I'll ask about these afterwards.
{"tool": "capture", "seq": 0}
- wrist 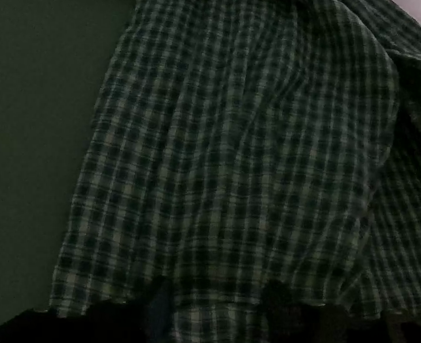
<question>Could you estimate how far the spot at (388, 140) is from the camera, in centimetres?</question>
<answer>I'd say 21.1 cm.</answer>
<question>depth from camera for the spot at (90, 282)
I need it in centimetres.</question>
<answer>Approximately 14.2 cm.</answer>
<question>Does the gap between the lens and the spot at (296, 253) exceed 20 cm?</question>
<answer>Nope</answer>
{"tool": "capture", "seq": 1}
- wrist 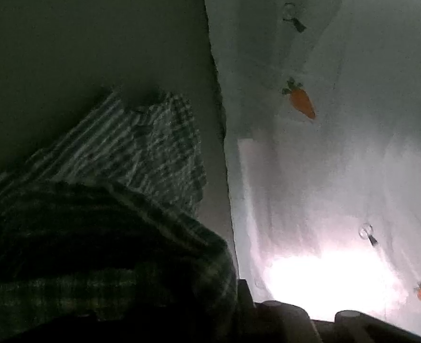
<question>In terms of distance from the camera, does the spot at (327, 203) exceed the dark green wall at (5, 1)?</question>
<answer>Yep</answer>
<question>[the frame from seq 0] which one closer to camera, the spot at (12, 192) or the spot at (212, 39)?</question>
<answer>The spot at (12, 192) is in front.</answer>
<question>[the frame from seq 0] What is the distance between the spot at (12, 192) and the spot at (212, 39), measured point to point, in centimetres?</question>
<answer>~15.8 cm</answer>
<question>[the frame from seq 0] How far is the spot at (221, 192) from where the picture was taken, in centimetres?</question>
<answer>It's roughly 16.7 cm from the lens.</answer>
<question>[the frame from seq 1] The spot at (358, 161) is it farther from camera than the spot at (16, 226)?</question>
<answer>Yep</answer>
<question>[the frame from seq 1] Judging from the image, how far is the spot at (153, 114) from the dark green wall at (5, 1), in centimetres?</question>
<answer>The distance is about 18.3 cm.</answer>
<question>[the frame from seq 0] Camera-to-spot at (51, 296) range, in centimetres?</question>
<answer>About 13.4 cm from the camera.</answer>
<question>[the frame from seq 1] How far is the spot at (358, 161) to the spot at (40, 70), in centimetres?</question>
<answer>Just about 48.6 cm.</answer>
